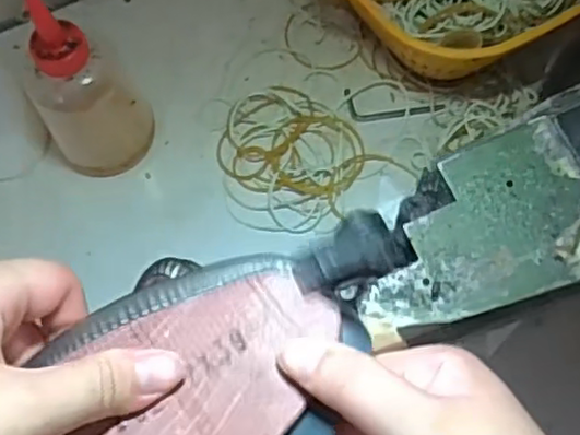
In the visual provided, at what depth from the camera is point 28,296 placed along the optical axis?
25.8 cm

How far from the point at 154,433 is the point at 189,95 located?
0.302 metres

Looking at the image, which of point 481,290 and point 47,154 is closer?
point 481,290

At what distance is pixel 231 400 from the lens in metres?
0.260

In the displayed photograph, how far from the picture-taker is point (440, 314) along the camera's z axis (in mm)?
278

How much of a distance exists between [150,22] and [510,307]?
355 mm

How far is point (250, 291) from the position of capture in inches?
10.88

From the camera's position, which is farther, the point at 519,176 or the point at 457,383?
the point at 519,176

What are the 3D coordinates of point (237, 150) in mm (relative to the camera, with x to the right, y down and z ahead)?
(-35, -45, 497)

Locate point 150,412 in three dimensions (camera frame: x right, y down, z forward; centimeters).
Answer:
(-4.8, 6.8, 26.1)

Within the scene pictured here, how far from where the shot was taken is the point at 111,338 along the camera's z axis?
275 mm

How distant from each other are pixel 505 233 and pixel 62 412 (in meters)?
0.173

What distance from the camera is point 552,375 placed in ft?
1.454

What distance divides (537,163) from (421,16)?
199 millimetres

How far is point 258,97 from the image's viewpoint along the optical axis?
0.509 meters

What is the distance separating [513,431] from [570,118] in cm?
13.2

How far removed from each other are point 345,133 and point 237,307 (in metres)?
0.249

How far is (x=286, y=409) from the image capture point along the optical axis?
0.845ft

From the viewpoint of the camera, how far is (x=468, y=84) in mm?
508

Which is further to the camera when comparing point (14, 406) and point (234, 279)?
point (234, 279)

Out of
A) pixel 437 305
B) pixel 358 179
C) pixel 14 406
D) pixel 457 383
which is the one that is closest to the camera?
pixel 14 406

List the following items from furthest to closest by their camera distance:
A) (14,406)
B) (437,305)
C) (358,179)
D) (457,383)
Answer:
(358,179) → (437,305) → (457,383) → (14,406)

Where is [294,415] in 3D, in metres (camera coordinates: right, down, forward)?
(0.002, 0.069, 0.257)
